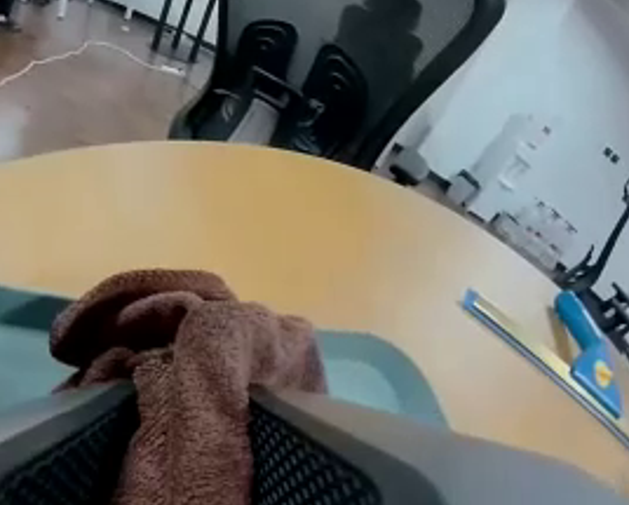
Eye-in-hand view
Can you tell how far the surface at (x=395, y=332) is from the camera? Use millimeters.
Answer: 236 mm.
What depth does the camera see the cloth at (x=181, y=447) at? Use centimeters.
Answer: 8.5 cm.
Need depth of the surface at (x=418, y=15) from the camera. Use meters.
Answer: 0.504 m.
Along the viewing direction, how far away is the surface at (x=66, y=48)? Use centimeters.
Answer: 205.2 cm.
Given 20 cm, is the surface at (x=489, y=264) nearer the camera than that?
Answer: No.
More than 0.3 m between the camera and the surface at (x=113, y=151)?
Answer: No.
